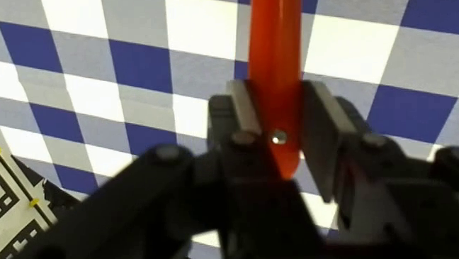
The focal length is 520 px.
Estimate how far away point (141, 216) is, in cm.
10.0
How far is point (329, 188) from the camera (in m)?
0.136
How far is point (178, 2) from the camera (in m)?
0.290
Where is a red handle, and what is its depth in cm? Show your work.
Position in the image: (275, 65)
Edges: (250, 41), (299, 41)
Size in pixels = 299 - 250 = 49 px
Real size ≈ 1.5 cm
Depth = focal length × real size / size in pixels = 520 × 1.5 / 49 = 15.9 cm
